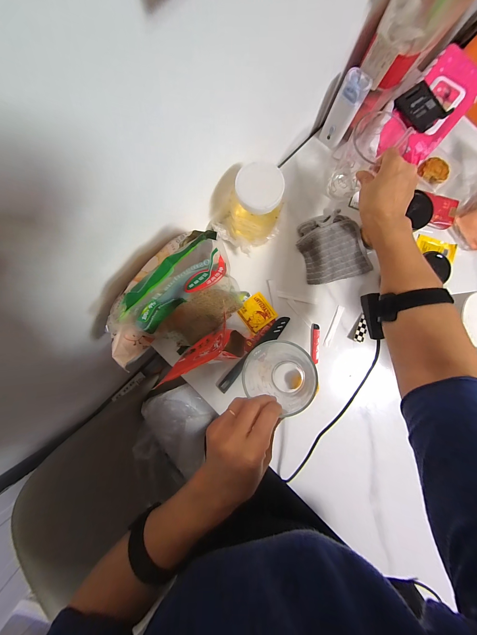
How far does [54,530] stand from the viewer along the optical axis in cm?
45.2

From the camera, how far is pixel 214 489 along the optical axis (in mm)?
243

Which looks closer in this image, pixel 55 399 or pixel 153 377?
pixel 55 399

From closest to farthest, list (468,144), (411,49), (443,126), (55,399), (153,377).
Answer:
1. (411,49)
2. (443,126)
3. (468,144)
4. (55,399)
5. (153,377)

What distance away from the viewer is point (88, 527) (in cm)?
51.3

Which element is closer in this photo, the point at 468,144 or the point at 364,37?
the point at 364,37

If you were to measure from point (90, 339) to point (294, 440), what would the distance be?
44.9 cm

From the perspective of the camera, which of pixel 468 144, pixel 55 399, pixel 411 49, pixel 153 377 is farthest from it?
pixel 153 377

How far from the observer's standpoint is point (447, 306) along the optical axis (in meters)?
0.260

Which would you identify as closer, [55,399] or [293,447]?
[293,447]

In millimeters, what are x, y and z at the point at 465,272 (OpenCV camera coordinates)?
(488, -96, 505)

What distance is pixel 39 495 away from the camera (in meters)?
0.438

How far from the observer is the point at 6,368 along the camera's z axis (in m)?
0.434

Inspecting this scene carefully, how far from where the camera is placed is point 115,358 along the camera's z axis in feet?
1.123

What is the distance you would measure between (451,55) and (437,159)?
0.172 meters

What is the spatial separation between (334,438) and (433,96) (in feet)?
2.243

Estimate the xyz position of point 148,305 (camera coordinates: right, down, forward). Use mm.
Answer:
(-128, -17, 333)

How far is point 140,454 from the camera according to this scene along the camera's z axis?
61.1cm

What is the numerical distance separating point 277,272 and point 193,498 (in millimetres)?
390

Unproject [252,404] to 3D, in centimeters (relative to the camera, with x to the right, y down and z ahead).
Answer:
(1.4, 9.2, 24.7)

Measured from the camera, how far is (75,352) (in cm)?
43.7

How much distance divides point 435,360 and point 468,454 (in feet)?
0.331

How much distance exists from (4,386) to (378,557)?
0.803 metres
